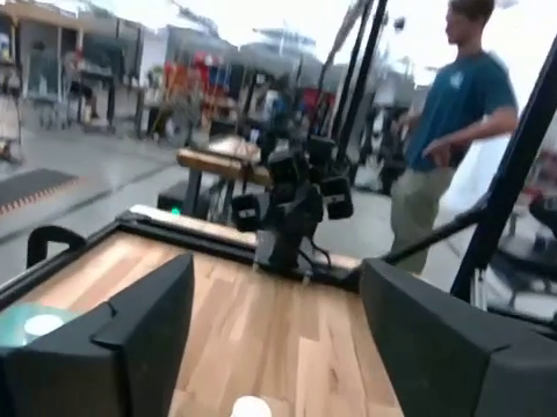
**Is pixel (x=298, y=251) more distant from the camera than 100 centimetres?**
nope

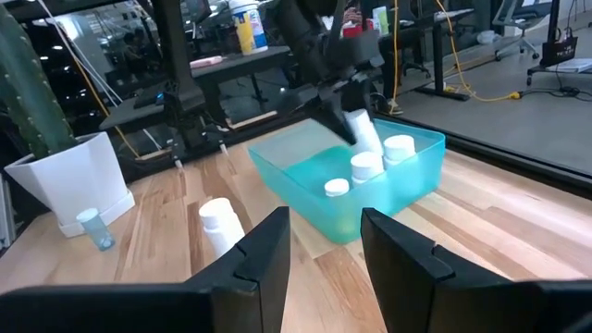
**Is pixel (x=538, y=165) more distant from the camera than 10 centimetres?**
yep

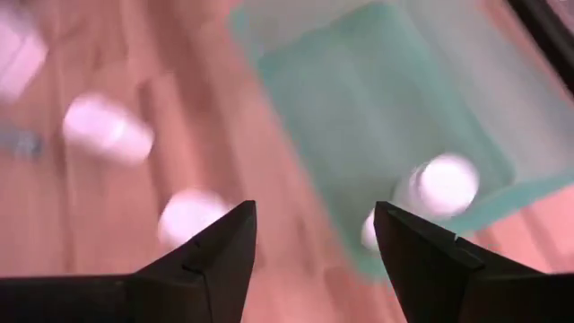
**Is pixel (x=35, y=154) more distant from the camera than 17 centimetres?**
yep

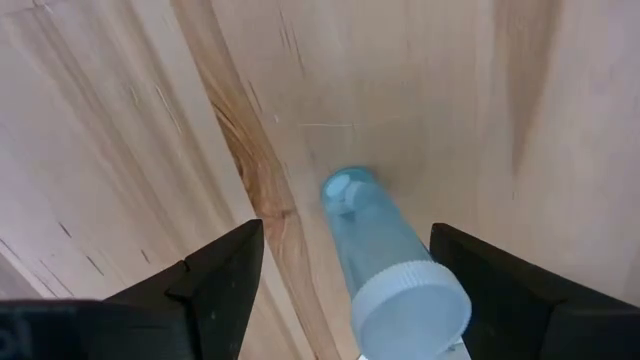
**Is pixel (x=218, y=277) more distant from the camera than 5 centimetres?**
yep

